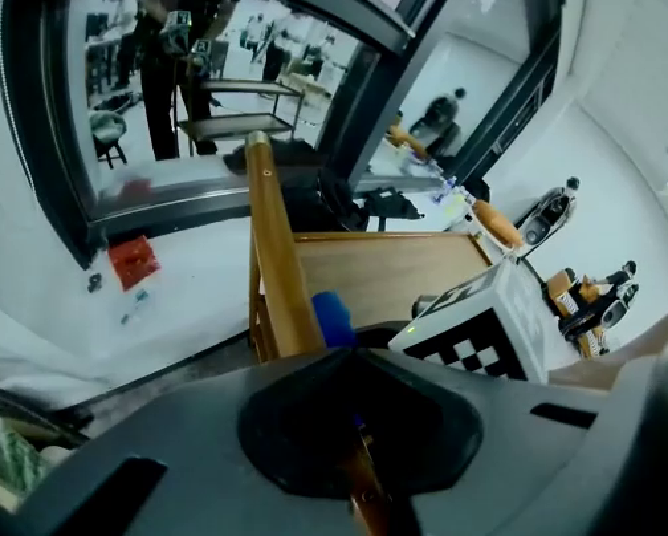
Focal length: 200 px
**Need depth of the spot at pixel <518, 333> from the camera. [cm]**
6.9

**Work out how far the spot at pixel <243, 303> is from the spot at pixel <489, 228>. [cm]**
193.1

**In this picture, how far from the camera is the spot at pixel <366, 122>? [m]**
0.582

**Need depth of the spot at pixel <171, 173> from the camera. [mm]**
615

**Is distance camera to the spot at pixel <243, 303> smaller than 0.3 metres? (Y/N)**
N

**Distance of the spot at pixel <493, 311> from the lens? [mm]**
76

